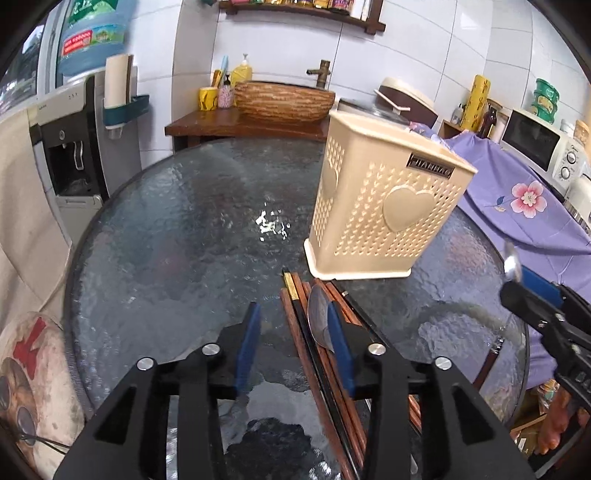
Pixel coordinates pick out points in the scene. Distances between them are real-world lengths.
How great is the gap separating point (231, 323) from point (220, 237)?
4.48 inches

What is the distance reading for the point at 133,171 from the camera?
27.50 inches

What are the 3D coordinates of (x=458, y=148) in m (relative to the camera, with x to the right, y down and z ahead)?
(0.748, -0.459, 0.763)

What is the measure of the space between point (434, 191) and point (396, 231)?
53 millimetres

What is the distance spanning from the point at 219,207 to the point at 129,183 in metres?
0.20

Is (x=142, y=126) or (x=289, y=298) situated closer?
(x=289, y=298)

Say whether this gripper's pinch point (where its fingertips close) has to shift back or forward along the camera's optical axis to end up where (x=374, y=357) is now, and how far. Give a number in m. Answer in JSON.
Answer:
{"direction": "back", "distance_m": 0.060}

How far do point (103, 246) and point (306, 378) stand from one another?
0.911ft

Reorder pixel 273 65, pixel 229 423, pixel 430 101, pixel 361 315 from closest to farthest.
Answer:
pixel 229 423, pixel 361 315, pixel 430 101, pixel 273 65

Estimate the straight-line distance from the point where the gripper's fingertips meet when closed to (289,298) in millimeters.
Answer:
78

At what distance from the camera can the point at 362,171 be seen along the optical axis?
14.8 centimetres

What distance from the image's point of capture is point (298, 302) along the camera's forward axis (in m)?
0.20

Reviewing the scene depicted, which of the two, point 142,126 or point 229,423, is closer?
point 229,423

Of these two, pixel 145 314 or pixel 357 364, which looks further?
pixel 145 314

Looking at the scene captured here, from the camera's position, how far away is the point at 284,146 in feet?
1.73

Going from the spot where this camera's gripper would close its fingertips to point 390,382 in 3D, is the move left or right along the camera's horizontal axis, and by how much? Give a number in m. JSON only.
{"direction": "right", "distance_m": 0.030}

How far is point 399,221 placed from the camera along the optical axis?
0.19m

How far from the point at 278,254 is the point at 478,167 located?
95.3 cm

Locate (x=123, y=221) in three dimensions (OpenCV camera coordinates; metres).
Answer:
(-0.239, -0.038, 0.249)

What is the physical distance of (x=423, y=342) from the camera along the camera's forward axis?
19.7cm

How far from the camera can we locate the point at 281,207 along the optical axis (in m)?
0.33

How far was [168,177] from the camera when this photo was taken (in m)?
0.35

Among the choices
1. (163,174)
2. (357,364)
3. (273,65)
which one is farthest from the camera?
(273,65)

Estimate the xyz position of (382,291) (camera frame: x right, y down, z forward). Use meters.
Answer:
(0.098, 0.048, 0.239)

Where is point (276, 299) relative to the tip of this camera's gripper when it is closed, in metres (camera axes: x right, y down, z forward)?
(-0.018, 0.013, 0.081)

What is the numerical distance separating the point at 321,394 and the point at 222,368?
11.7 centimetres

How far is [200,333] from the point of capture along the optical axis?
0.17 meters
